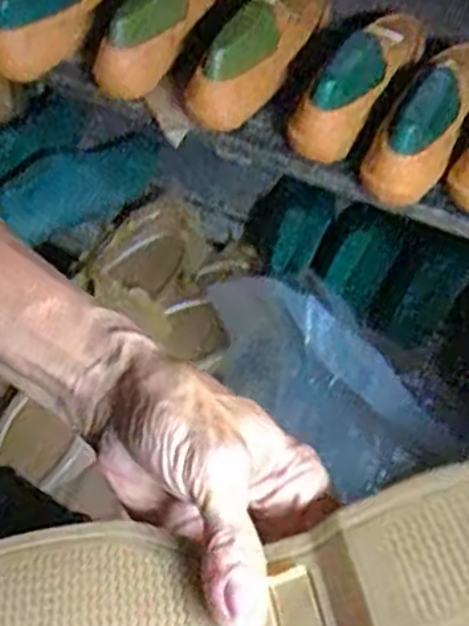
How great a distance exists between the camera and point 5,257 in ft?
1.356

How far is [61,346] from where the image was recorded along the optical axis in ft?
1.296

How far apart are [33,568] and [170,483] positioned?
7.0 cm

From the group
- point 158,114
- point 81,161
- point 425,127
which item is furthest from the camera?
point 81,161

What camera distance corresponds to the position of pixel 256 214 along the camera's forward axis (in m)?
1.183

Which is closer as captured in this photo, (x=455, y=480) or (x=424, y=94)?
(x=455, y=480)

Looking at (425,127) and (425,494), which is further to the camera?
(425,127)

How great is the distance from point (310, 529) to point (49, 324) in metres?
0.161

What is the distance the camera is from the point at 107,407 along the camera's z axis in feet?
1.249

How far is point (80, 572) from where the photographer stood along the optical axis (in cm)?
34.4

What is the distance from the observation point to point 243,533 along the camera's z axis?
1.085ft

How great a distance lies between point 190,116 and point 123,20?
0.127 meters

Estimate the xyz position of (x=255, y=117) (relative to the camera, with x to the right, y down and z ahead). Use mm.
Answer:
(23, -221, 905)

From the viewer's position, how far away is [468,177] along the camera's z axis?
81.4 centimetres

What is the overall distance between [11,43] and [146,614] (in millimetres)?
800

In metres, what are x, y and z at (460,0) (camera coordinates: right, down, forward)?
(0.311, -0.431, 1.107)

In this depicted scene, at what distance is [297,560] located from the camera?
0.338m

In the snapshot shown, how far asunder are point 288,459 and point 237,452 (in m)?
0.033

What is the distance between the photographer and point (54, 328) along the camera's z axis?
0.396m

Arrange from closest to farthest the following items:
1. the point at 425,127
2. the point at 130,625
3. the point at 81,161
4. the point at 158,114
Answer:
the point at 130,625
the point at 425,127
the point at 158,114
the point at 81,161

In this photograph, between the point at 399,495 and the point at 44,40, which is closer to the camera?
the point at 399,495

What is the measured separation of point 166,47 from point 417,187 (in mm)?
349

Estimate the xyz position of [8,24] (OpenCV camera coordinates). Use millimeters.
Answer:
(-269, -343, 944)
